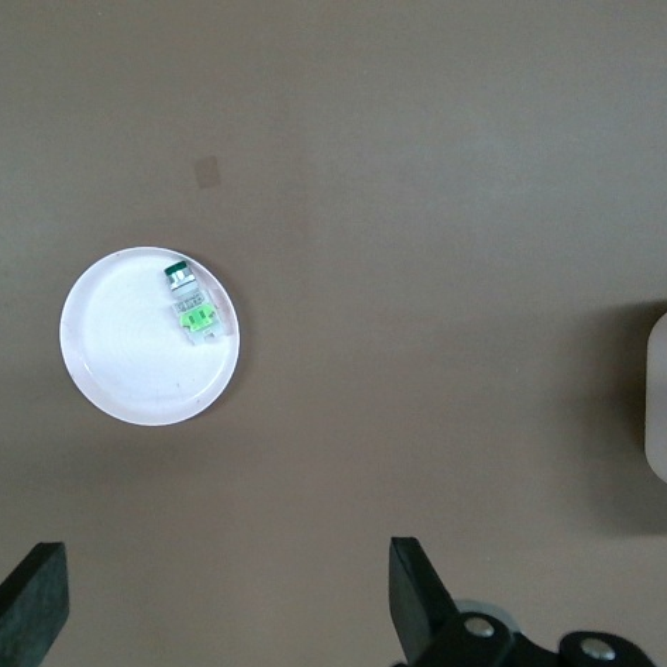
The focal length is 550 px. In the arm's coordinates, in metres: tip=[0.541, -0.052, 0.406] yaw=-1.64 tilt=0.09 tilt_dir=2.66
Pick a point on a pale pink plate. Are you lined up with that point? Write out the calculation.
Pale pink plate: pixel (114, 354)
Where the gripper would land: (270, 338)
Offset right in the picture ≈ -0.164 m
Offset up in the picture ≈ -0.014 m
Picture right, in the arm's axes = (cos(yaw), sin(yaw)) = (cos(-1.64), sin(-1.64)) = (-0.069, -0.998)
Picture up, in the arm's axes = (-sin(yaw), cos(yaw)) = (0.998, -0.069)
Move = offset right * picture right + offset up * picture up = -0.164 * (-0.069, -0.998) + (-0.014) * (0.998, -0.069) = (-0.003, 0.165) m
New position = tip + move = (0.541, -0.052) + (-0.003, 0.165) = (0.538, 0.113) m
Length of the move = sqrt((-0.003)^2 + 0.165^2) = 0.165 m
Lined up (within 0.02 m)? 0.165 >= 0.02, so no
